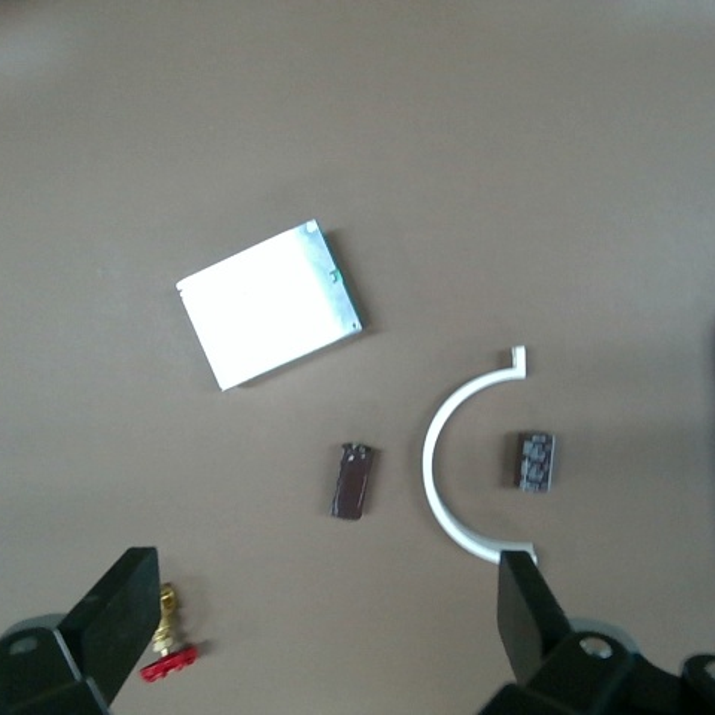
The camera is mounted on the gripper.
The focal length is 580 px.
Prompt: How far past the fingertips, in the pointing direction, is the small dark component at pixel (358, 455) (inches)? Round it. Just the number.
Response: 13

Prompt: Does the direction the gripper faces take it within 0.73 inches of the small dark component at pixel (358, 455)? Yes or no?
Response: No

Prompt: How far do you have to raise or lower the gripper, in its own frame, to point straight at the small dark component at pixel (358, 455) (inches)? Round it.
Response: down: 2

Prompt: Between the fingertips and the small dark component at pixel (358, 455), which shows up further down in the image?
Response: The fingertips

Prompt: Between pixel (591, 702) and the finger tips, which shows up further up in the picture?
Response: The finger tips

